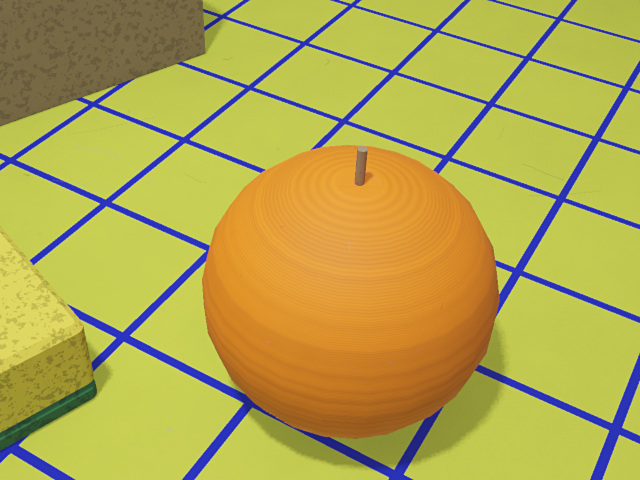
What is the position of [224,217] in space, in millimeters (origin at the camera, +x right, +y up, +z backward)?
(-25, 6, -224)

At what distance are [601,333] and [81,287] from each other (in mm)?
170

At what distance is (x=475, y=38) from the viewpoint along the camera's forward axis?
1.371 feet

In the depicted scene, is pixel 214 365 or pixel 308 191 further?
pixel 214 365

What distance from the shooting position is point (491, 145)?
1.151 feet

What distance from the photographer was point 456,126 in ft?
1.182

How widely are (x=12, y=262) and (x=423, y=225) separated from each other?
12.0cm

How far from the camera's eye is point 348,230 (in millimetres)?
199

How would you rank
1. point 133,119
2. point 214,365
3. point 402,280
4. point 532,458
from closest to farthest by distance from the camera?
point 402,280
point 532,458
point 214,365
point 133,119

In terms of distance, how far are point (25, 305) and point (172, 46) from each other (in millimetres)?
182

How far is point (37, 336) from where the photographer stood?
0.224m

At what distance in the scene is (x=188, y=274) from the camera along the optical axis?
28.8 cm

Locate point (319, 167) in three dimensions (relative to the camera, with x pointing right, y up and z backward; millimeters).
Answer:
(0, 18, -215)

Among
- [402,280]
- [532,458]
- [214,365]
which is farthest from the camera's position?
[214,365]

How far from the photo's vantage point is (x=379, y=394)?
0.202 m

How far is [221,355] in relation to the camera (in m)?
0.219

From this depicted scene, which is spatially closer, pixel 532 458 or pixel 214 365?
pixel 532 458

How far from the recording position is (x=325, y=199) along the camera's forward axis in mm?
205

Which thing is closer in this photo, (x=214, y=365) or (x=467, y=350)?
(x=467, y=350)

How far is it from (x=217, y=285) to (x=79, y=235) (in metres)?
0.106

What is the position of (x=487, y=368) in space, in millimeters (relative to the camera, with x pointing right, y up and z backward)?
(51, -39, -262)

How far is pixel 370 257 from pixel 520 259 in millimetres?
119

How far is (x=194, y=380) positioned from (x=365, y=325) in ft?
0.262
